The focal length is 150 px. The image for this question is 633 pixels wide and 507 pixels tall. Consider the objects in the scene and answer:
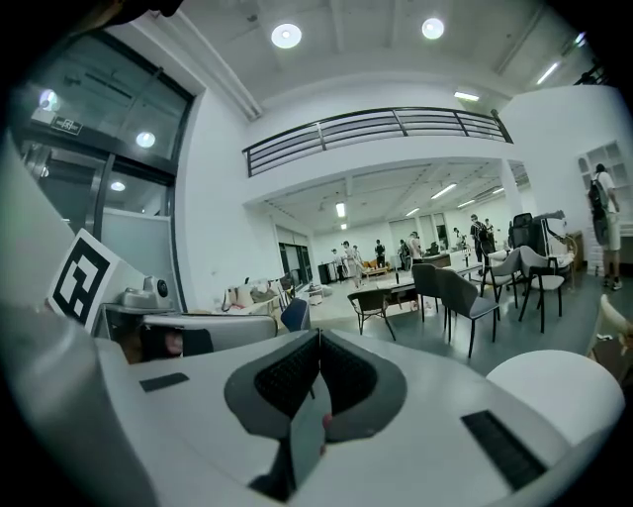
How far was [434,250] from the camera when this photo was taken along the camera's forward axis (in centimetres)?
508.6

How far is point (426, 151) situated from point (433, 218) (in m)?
3.992

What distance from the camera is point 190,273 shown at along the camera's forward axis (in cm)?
146.8

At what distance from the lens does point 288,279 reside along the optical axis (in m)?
2.312

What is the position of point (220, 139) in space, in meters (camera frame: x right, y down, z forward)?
(-1.895, -2.198, 2.098)

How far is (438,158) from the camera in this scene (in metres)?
2.037

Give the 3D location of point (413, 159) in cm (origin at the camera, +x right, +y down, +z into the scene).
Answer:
(163.2, -165.7, 209.6)

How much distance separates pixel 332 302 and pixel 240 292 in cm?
337.7

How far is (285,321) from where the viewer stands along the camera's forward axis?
1326mm

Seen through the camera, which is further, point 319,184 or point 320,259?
point 320,259

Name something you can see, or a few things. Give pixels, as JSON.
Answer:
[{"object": "thin grey-white sheet", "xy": [305, 436]}]

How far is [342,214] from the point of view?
4.659 meters

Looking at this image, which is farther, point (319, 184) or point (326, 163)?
point (319, 184)

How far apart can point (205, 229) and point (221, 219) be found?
1.269 feet

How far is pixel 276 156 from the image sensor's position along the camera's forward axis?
106.87 inches

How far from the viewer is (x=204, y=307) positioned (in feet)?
5.058

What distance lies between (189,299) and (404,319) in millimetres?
2958

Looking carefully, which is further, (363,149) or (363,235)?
(363,235)
